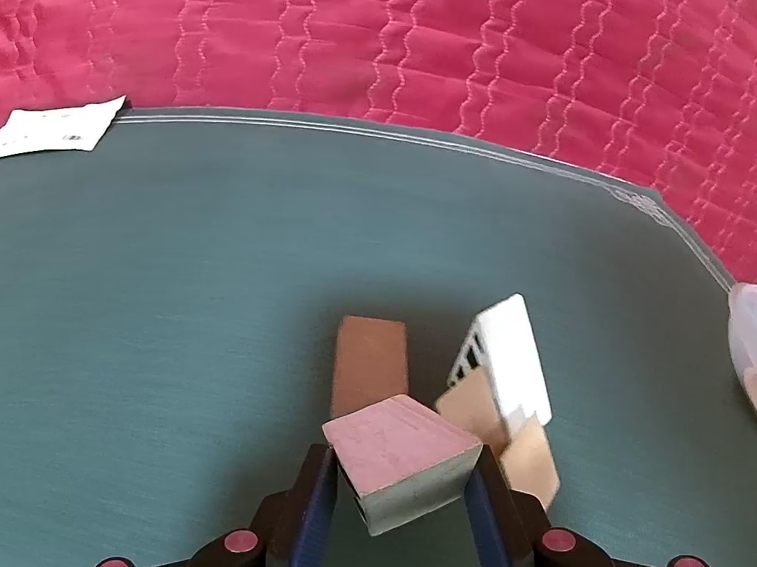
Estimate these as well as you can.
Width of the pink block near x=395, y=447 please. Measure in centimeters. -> 3.3cm
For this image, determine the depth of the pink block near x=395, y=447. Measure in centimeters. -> 11.4cm
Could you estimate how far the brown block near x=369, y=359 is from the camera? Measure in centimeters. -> 17.6cm
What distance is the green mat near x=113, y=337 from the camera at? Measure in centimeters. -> 16.8cm
